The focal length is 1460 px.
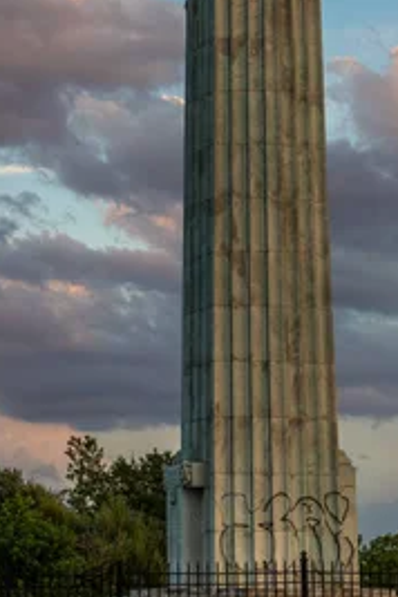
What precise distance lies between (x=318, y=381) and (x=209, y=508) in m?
3.64

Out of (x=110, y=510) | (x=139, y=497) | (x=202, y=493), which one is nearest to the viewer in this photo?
(x=202, y=493)

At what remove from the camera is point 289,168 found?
32103mm

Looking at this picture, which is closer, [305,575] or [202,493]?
[305,575]

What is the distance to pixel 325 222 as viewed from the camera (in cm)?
3247

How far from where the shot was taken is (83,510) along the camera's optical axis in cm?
6185

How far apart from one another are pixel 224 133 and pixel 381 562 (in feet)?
81.5

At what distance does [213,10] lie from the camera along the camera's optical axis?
3255cm

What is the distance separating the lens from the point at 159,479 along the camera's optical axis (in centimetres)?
6244

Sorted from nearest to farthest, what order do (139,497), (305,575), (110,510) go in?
(305,575) < (110,510) < (139,497)

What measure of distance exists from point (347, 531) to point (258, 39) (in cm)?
1095

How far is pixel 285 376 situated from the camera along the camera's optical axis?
3144 cm

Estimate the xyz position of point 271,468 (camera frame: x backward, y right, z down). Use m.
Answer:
(-30.96, 1.52, 3.58)

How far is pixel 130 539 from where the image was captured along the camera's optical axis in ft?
160

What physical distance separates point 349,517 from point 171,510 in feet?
12.5

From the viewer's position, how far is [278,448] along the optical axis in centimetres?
3104

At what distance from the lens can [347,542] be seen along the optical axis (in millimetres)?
31076

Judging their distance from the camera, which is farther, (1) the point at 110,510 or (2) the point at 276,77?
(1) the point at 110,510

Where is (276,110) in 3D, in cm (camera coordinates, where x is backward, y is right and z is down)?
(-3220, 170, -415)

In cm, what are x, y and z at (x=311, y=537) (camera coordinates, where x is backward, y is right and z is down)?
(-3081, 235, 500)

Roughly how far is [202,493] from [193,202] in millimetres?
6462

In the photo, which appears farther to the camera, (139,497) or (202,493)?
(139,497)

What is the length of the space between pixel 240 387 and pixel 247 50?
753 centimetres
